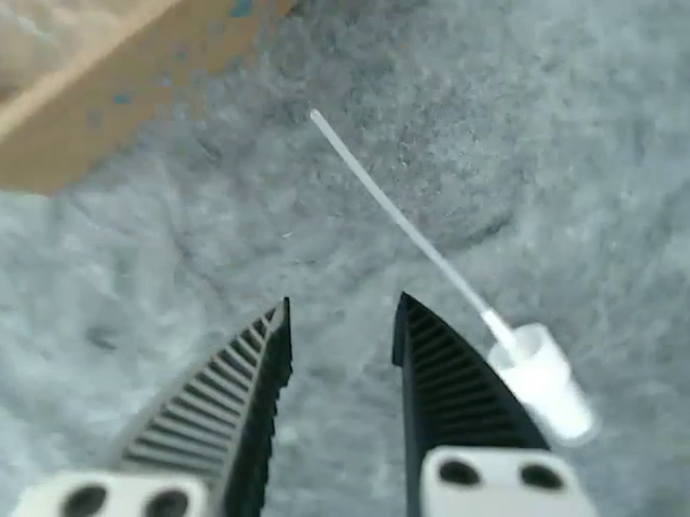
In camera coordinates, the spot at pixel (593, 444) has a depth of 0.17 meters.
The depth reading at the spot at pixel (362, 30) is 0.14 meters.
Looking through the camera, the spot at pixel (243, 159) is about 0.15 meters away.
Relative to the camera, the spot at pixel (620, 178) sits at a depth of 0.15 meters.
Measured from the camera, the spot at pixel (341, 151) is 0.15 meters away.
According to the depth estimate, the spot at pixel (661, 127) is 0.15 meters from the camera.
